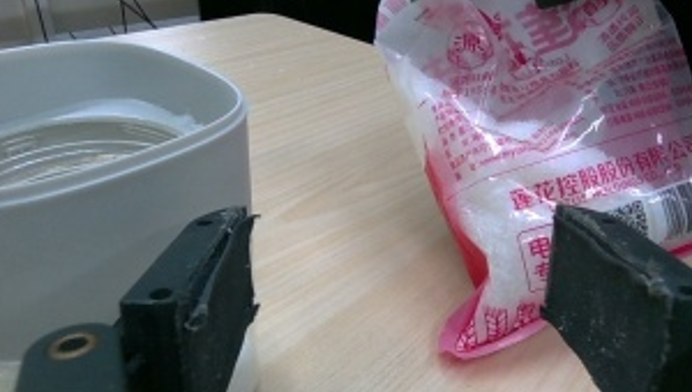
Input: what is distance of the container located at (47,213) to the camera
I need it in cm.
Output: 8.5
Input: what is distance of the point at (430,335) to the camera
I need it in cm.
Output: 19.6
Input: what is distance of the bag located at (566,134) to the camera
I need it in cm.
Output: 21.3
Input: what is distance of the point at (220,31) to the camera
I need it in cm.
Output: 53.2
Input: what is distance of the point at (183,160) to the camera
I need it in cm.
Output: 10.0
